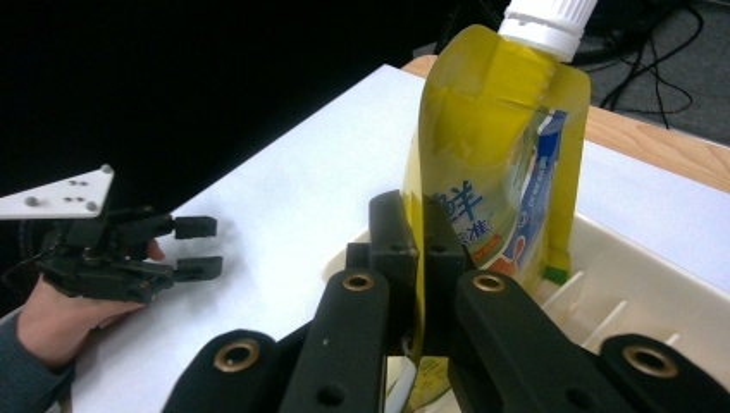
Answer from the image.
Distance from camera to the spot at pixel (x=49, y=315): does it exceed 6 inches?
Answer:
Yes
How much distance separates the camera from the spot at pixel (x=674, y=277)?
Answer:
7.0 inches
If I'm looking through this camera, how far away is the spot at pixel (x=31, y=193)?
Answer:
10.8 inches
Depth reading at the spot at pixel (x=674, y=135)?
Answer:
13.0 inches
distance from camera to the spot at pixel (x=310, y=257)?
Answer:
13.9 inches
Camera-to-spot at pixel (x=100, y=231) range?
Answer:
11.8 inches
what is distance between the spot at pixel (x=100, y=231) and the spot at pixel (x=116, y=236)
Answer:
1.3 inches
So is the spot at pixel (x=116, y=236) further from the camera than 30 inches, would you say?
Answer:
No
